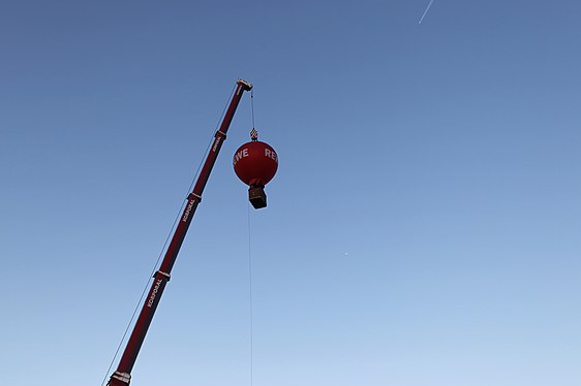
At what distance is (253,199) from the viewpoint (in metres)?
18.8

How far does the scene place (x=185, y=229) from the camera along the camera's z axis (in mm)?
22491

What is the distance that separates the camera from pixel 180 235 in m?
22.2

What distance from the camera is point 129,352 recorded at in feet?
62.4

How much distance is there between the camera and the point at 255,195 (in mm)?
18796

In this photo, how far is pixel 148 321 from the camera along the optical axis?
2002 cm

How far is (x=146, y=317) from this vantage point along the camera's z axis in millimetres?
20037

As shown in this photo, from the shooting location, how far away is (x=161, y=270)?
69.4ft
